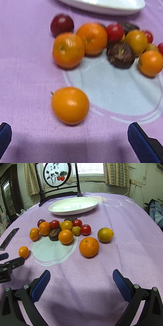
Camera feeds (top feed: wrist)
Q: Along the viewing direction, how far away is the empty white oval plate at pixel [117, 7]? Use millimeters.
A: Roughly 220 mm.
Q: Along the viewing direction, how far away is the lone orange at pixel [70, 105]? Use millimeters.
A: Roughly 116 mm.
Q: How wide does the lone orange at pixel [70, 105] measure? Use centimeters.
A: Around 3.3 cm across.
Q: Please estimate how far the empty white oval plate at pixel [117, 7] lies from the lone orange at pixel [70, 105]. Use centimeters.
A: My estimate is 20.9 cm.
